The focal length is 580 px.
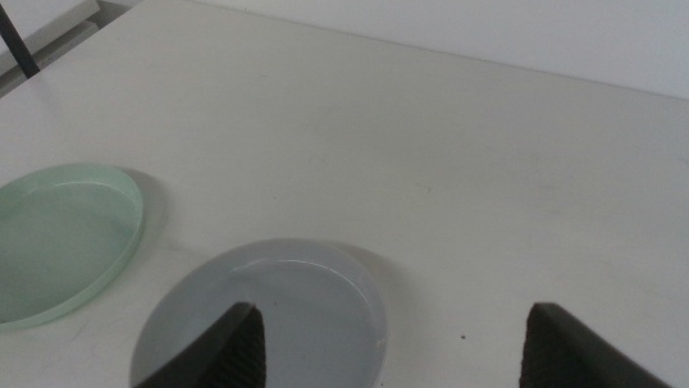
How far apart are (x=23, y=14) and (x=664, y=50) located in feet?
2.895

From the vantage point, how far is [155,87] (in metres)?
0.704

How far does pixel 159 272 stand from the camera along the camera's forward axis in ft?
1.635

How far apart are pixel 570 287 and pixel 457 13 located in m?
0.344

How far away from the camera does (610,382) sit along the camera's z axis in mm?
83

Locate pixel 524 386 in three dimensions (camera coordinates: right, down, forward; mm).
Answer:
(36, 38, 115)

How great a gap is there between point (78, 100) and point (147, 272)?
312 millimetres

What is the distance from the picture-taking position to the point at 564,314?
0.108 m

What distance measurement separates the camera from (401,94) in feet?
2.079

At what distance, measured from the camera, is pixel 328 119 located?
24.34 inches

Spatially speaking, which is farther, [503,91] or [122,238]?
[503,91]

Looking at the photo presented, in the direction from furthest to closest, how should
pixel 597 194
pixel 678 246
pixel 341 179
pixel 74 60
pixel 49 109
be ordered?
1. pixel 74 60
2. pixel 49 109
3. pixel 341 179
4. pixel 597 194
5. pixel 678 246

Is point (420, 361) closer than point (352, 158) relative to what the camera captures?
Yes

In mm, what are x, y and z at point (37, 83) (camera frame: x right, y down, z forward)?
(-389, -140, 744)

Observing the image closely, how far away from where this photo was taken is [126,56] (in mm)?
766

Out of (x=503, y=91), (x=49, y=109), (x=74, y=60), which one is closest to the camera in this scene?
(x=503, y=91)

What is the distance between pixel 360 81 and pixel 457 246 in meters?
0.262

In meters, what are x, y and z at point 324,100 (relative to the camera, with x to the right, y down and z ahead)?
(-0.022, -0.104, 0.644)

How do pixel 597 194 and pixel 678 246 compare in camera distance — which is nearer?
pixel 678 246

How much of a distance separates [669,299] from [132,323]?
1.337 feet

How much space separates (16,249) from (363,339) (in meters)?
0.345

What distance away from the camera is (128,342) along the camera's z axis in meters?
0.452

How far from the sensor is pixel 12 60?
32.46 inches
